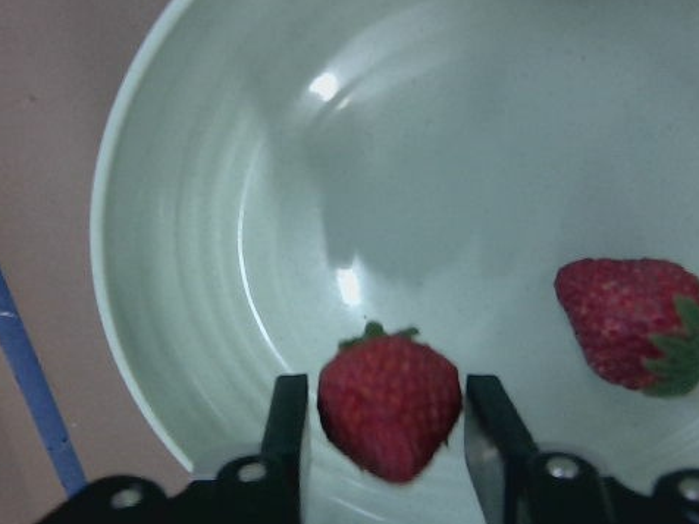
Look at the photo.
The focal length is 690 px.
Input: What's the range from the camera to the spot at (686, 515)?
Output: Approximately 10.0 centimeters.
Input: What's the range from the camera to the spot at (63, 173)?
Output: Somewhere near 17.9 centimeters.
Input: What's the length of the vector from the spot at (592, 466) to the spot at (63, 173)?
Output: Looks like 14.4 centimeters.
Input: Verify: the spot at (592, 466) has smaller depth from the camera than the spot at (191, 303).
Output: yes
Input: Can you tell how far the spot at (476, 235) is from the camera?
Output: About 17.3 centimeters from the camera.
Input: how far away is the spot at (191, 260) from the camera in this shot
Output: The depth is 17.6 centimeters.
